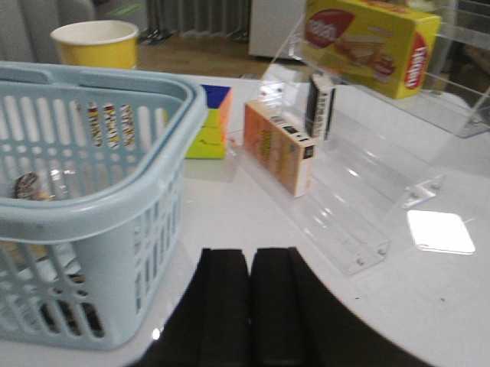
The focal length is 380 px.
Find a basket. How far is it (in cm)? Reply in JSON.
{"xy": [96, 139], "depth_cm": 42.4}
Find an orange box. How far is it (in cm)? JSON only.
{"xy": [373, 42], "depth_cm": 44.4}
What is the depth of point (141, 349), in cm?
34.1
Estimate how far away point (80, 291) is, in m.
0.285
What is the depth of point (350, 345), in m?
0.071
